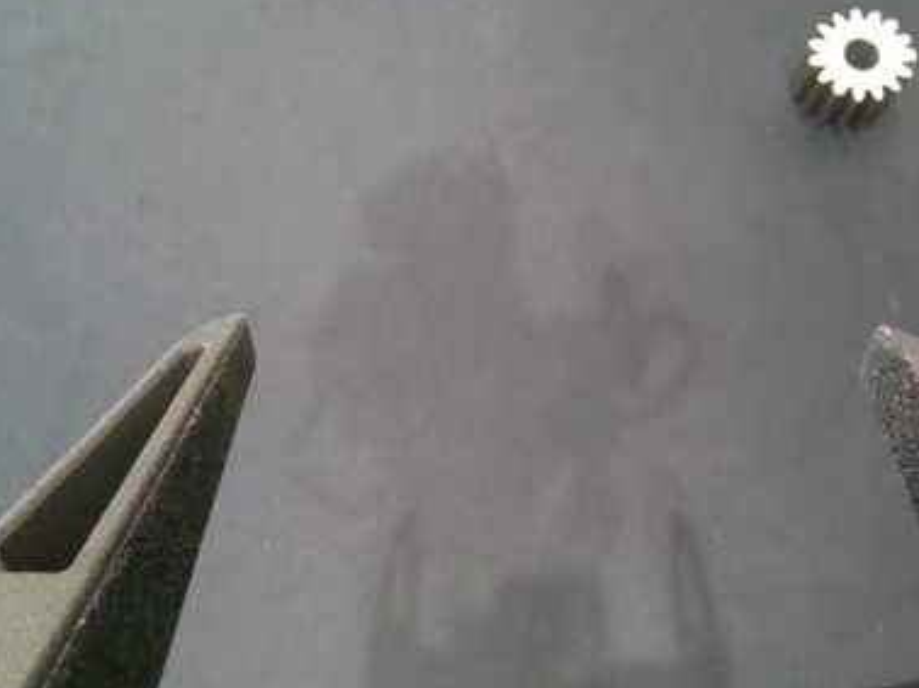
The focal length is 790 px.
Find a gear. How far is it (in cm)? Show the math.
Position in the image: (852, 74)
Endpoints: (810, 49), (899, 87)
Apparent size = √((899 - 810)² + (87 - 49)²) = 97 px
Actual size ≈ 3.9 cm
Depth = focal length × actual size / apparent size = 790 × 3.9 / 97 = 31.8 cm
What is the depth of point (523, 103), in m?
0.352
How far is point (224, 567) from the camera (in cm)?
31.4
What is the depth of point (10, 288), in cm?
34.1
